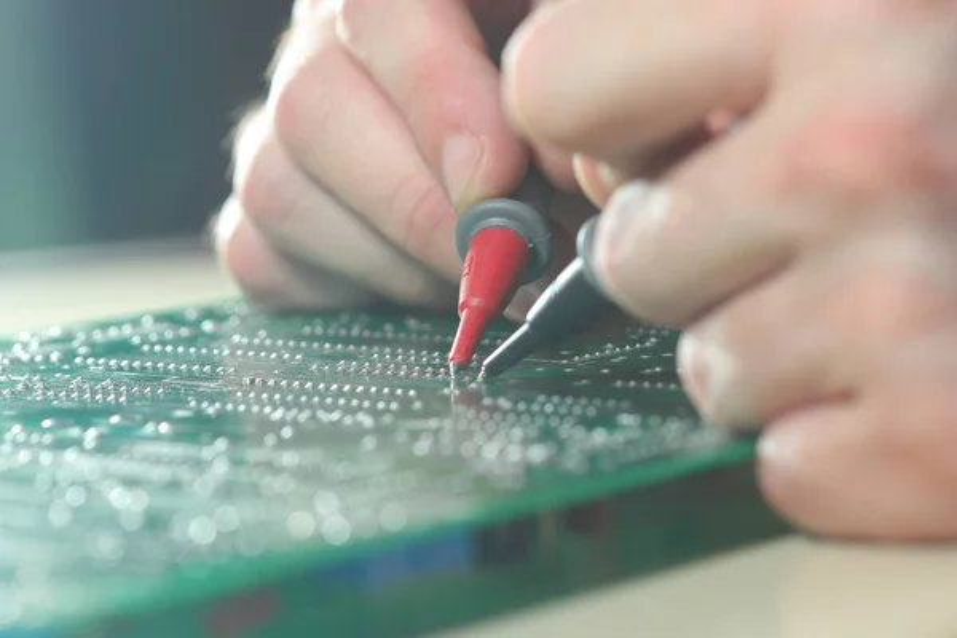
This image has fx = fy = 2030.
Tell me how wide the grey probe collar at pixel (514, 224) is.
0.015 m.
